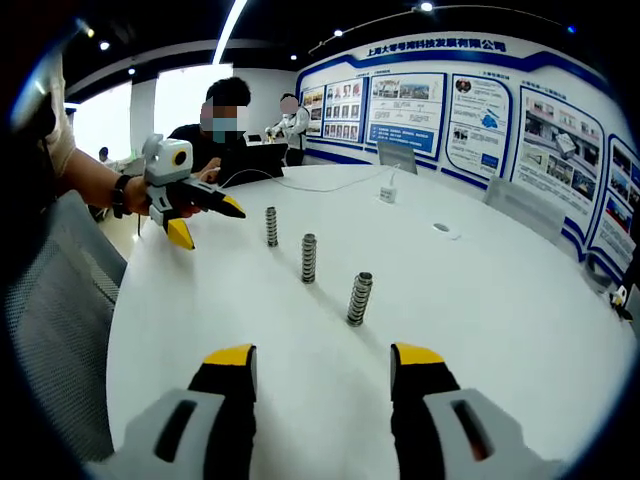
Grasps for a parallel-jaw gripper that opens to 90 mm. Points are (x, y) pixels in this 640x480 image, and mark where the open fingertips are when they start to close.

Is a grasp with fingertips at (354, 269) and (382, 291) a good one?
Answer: No

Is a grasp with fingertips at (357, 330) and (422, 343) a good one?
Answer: No

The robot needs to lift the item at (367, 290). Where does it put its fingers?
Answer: [[349, 287], [370, 318]]

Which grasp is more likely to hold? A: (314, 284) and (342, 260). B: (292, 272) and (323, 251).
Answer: B

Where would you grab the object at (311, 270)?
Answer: [[292, 260], [324, 262]]

